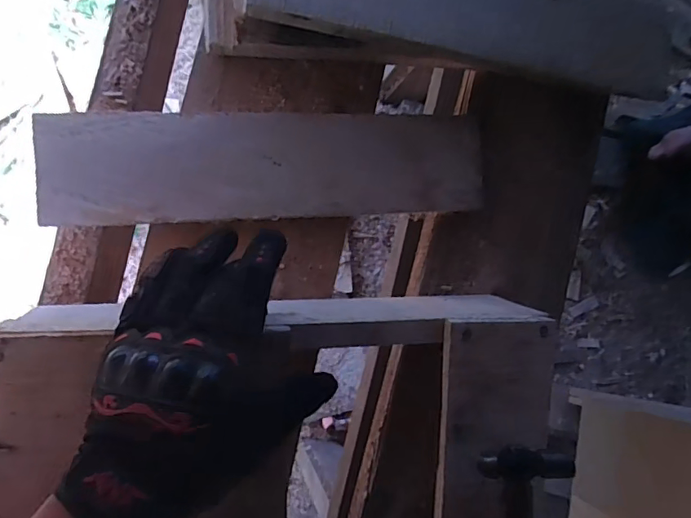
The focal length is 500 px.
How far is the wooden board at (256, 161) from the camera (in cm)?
44.6
